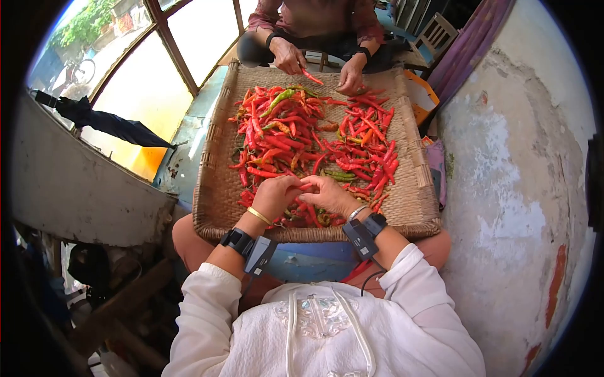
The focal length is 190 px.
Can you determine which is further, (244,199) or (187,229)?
(244,199)

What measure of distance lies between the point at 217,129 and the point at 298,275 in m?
0.625

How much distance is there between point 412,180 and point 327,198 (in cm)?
27.4

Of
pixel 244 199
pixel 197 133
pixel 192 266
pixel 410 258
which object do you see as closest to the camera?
pixel 410 258

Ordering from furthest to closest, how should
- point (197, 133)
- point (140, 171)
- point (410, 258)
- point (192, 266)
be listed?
point (197, 133), point (140, 171), point (192, 266), point (410, 258)

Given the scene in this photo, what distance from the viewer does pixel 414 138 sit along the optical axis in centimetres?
48.8

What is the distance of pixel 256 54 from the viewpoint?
57.7 cm

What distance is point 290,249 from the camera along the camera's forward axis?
0.765 meters

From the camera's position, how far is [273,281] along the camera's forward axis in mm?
437

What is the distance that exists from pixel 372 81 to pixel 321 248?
0.697 meters

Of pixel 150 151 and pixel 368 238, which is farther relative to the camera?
pixel 150 151

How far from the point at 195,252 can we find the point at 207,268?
0.091 meters

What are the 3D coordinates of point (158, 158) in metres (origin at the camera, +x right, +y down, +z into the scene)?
(-0.775, -0.132, 0.795)

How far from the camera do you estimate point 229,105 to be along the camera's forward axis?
20.65 inches

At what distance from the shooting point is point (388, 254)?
30.1 cm

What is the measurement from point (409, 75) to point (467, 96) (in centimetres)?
30.6

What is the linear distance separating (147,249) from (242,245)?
0.665 meters

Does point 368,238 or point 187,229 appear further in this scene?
point 187,229

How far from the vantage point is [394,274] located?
11.10 inches

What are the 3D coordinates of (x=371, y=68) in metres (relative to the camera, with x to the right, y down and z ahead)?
(0.262, -0.464, 0.650)

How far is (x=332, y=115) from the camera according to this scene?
0.593m

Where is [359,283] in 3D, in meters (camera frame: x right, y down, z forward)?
(0.130, 0.246, 0.418)

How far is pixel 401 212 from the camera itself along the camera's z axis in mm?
470
